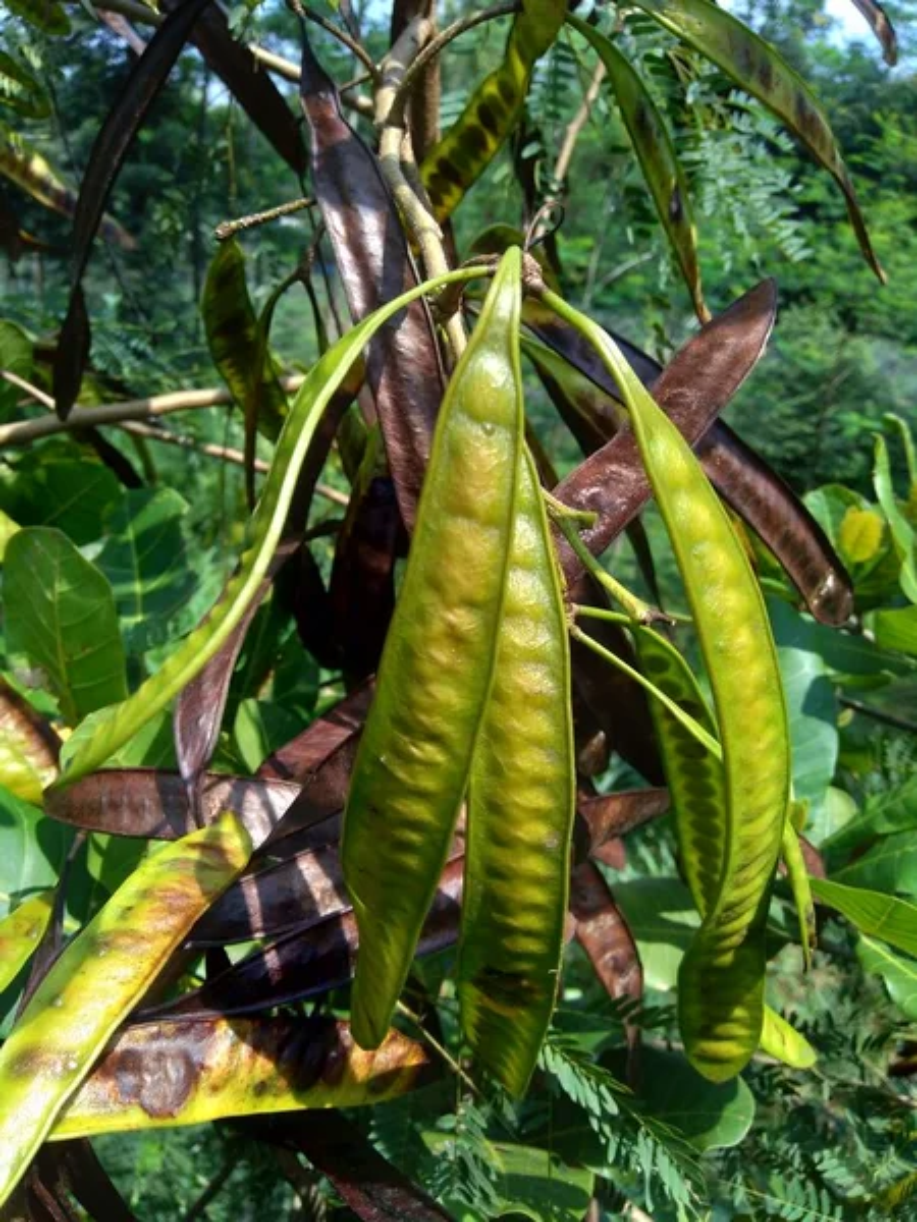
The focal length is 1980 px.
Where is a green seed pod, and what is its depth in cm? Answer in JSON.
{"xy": [439, 658], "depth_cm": 32.7}
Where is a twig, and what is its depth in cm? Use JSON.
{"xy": [259, 218], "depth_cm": 42.0}
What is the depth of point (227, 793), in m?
0.430
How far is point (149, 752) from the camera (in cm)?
49.6
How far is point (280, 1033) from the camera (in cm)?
40.4
